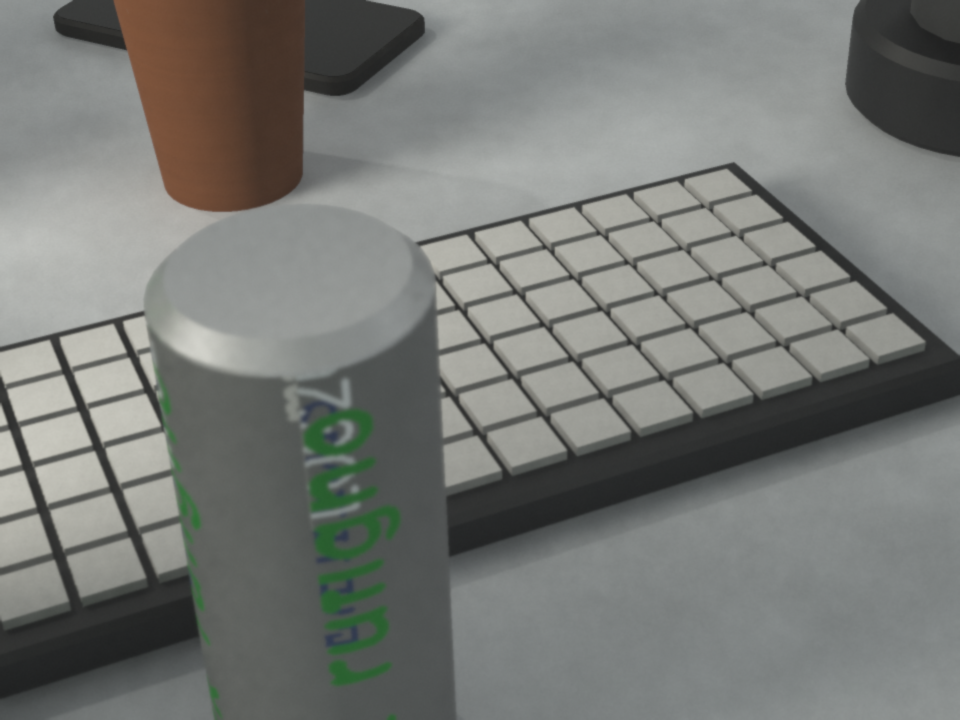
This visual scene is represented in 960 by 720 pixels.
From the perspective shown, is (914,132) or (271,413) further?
(914,132)

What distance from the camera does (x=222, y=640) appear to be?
33.4 centimetres

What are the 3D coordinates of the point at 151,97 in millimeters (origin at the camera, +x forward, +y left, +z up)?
(562, 109, 87)

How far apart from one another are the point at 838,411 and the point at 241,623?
20.6cm

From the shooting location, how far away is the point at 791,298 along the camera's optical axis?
1.656 feet

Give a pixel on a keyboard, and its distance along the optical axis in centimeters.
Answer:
(535,398), 46.7 centimeters

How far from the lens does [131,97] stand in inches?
25.78

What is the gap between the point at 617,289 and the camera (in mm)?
507

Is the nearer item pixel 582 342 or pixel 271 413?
pixel 271 413

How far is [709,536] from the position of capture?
44.3 centimetres

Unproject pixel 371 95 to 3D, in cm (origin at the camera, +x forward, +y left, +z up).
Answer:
(65.1, 4.2, 10.2)

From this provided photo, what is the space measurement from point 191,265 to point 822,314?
0.809 ft

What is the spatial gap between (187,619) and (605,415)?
0.410 ft

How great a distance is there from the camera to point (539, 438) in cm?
45.0

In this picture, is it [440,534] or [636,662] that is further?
[636,662]

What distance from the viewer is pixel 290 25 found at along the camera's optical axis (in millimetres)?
553

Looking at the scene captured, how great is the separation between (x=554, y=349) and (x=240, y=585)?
18.3 cm

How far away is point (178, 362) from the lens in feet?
0.963
